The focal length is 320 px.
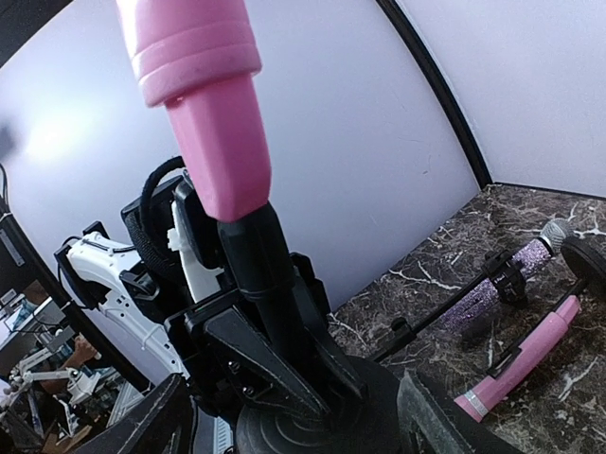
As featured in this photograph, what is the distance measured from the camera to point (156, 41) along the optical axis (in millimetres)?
62

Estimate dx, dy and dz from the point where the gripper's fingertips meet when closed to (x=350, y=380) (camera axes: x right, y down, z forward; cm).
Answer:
(2.4, 1.6, 3.8)

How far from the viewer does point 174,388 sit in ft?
0.278

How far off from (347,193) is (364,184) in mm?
43

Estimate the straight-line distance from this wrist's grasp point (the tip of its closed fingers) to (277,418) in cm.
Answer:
9.5

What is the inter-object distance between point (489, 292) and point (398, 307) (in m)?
0.211

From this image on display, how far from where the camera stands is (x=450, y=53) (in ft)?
1.957

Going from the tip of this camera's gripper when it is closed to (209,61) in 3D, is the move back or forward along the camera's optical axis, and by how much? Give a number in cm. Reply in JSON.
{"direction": "back", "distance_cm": 3.0}

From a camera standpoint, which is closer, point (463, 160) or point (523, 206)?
point (523, 206)

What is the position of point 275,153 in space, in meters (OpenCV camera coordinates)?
(-0.040, -0.153, 0.658)

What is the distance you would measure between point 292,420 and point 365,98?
66.5 centimetres

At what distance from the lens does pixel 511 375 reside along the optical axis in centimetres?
27.3

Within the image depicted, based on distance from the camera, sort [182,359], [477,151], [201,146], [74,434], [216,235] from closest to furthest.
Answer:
[201,146] < [216,235] < [182,359] < [74,434] < [477,151]

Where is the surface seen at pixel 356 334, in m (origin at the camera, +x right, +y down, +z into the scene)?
(0.115, 0.198, 0.575)

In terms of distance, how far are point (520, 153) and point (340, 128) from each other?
416mm

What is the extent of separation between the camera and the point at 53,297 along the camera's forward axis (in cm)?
59.0

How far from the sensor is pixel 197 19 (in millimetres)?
61

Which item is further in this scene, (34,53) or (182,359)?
(34,53)

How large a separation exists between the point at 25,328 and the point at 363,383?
95.8cm

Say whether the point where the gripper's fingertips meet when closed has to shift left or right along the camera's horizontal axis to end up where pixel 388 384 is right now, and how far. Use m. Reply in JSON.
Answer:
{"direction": "right", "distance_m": 0.054}

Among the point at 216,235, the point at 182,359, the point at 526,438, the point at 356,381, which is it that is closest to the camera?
the point at 356,381

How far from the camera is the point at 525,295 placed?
13.42 inches

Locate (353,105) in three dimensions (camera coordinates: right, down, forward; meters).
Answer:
(0.130, -0.269, 0.671)

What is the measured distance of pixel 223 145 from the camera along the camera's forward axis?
0.073 metres

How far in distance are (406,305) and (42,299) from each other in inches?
36.50

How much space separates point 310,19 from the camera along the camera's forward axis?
614mm

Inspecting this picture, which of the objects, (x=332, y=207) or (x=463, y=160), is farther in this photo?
(x=463, y=160)
